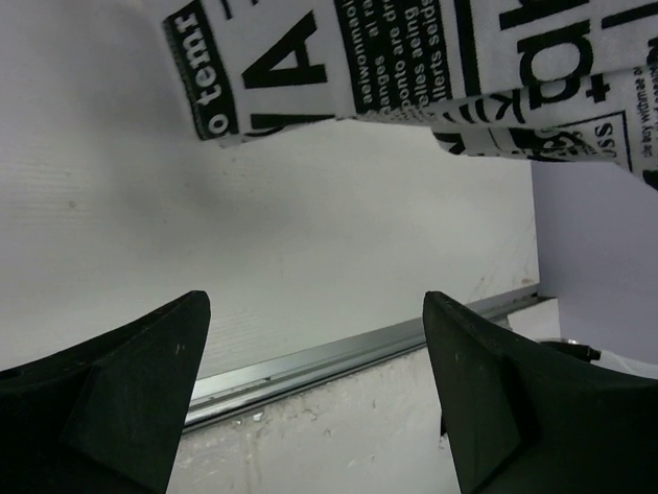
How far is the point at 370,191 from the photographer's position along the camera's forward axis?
471mm

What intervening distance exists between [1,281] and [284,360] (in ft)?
0.750

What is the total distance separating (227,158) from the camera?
356 mm

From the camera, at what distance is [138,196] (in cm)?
30.8

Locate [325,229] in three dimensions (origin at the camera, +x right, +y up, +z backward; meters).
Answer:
(-0.004, 0.018, -0.426)

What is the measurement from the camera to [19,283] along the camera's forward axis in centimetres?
26.0

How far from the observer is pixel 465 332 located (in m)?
0.102

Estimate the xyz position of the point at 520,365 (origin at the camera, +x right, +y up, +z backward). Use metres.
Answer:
(0.037, -0.023, -0.077)

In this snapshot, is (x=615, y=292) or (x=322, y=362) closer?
(x=322, y=362)

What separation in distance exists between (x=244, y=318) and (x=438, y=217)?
312 millimetres

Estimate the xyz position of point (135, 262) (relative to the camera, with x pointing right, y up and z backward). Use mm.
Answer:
(-146, -12, -305)

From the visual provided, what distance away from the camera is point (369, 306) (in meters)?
0.464

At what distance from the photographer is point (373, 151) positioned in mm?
476

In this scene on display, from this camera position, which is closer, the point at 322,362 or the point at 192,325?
the point at 192,325

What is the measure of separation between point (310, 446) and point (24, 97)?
1.213 feet

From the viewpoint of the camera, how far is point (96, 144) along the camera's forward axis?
0.955 ft

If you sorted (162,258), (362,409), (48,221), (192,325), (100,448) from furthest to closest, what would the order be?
1. (362,409)
2. (162,258)
3. (48,221)
4. (192,325)
5. (100,448)

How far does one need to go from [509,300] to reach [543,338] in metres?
0.139

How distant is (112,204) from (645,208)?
0.780 meters

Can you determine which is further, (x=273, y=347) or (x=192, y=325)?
(x=273, y=347)

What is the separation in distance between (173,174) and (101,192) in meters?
0.055

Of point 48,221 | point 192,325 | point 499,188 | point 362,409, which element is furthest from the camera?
point 499,188

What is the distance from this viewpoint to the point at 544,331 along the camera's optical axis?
74.8cm
